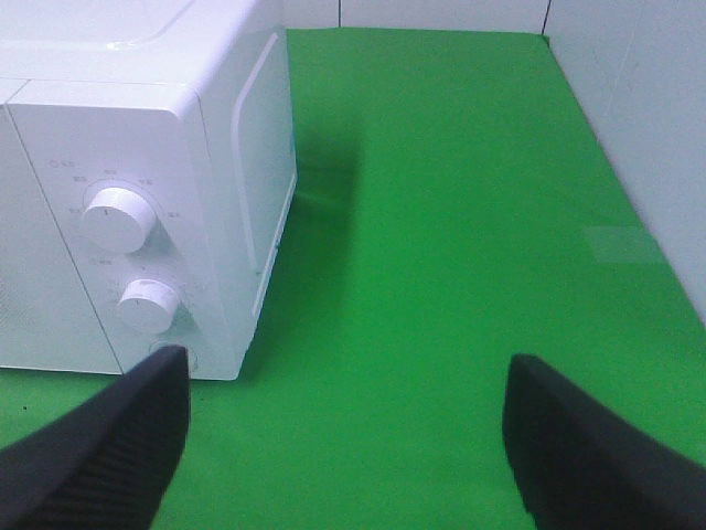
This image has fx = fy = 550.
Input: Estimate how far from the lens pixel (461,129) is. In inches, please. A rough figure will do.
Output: Around 30 inches.
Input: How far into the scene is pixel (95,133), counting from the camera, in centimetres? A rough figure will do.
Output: 30 centimetres from the camera.
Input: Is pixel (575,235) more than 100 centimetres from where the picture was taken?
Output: no
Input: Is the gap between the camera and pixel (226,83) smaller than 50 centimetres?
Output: yes
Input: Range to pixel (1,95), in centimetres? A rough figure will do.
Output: I'd say 30 centimetres.
